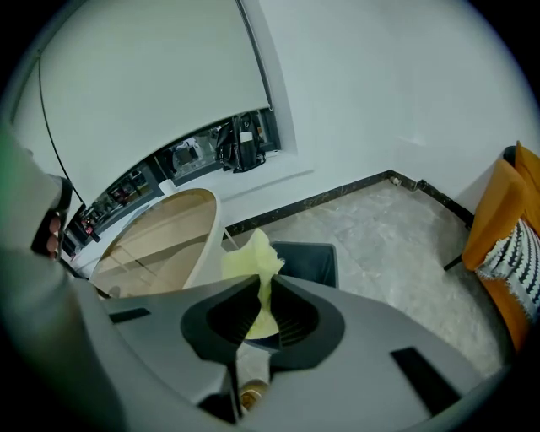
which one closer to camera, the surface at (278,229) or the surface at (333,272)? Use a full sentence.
Weighing the surface at (278,229) against the surface at (333,272) for camera distance, the nearer is the surface at (333,272).
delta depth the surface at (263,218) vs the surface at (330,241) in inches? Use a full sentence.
Measured from the camera, the surface at (263,218) sits behind the surface at (330,241) by 7.1 inches.
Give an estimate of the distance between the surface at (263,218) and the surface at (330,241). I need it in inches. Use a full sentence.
In the real scene, the surface at (263,218) and the surface at (330,241) are separated by 17.0 inches, point to point.
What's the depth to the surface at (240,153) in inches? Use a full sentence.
The surface at (240,153) is at a depth of 23.0 inches.
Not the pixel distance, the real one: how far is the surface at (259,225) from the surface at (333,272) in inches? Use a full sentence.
The actual distance between the surface at (259,225) and the surface at (333,272) is close to 24.8 inches.
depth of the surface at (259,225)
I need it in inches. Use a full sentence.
By my estimate, the surface at (259,225) is 33.9 inches from the camera.
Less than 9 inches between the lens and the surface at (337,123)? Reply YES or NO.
NO
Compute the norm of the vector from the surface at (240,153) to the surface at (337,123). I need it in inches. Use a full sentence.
Measured point to point, the surface at (240,153) and the surface at (337,123) are 22.0 inches apart.
